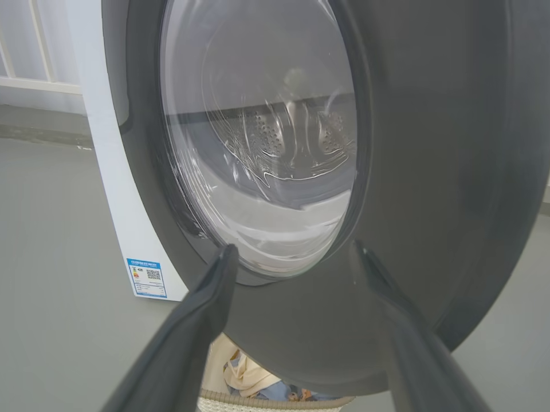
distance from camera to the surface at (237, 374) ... 46.1cm
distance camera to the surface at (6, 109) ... 131.2cm
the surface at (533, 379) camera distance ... 53.1cm
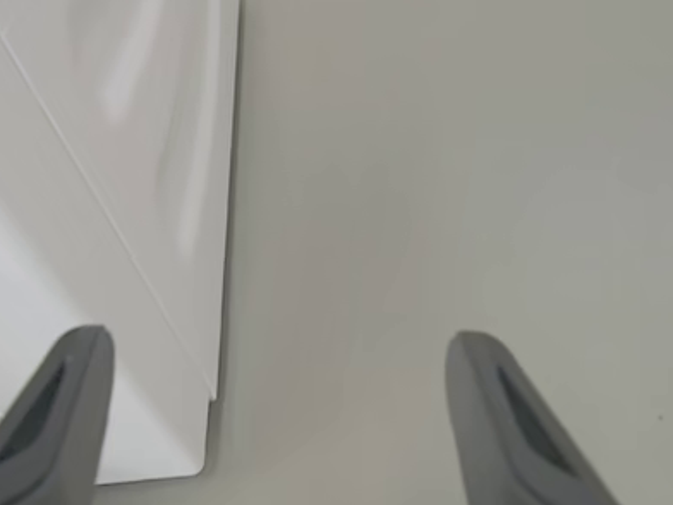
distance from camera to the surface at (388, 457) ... 39.1cm
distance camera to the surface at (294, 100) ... 55.3cm
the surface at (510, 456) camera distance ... 9.1cm
